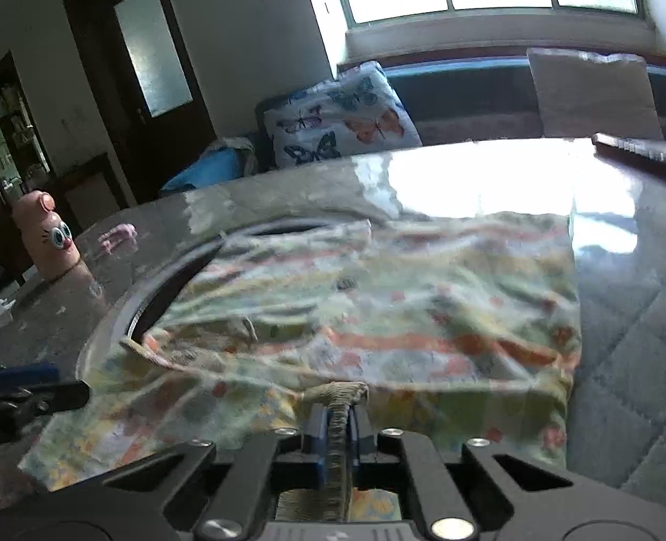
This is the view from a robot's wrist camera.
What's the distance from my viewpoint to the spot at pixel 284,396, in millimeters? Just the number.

183

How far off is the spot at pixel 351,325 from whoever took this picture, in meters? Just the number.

0.245

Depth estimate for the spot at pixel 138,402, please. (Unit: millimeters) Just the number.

209

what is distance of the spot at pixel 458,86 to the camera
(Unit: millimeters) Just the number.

1595

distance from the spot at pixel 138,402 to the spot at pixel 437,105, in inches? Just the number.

70.3

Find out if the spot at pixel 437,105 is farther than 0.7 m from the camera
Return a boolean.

true

